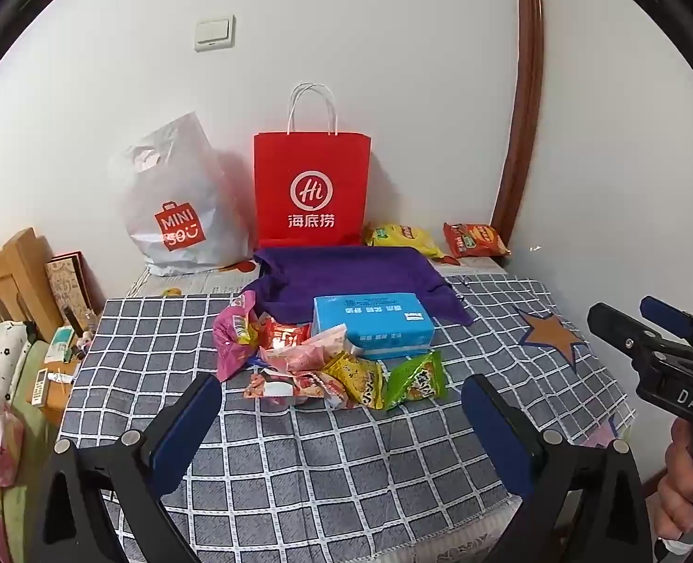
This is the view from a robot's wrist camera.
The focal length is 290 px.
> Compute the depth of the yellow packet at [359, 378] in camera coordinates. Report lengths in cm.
31.1 centimeters
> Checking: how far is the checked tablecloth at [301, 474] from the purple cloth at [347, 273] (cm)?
40.3 centimeters
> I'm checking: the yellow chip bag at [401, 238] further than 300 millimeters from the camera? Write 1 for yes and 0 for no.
1
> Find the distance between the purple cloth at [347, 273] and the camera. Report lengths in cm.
57.6 centimeters
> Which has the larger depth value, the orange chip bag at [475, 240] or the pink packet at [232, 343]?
the orange chip bag
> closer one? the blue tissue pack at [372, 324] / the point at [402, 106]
the blue tissue pack at [372, 324]
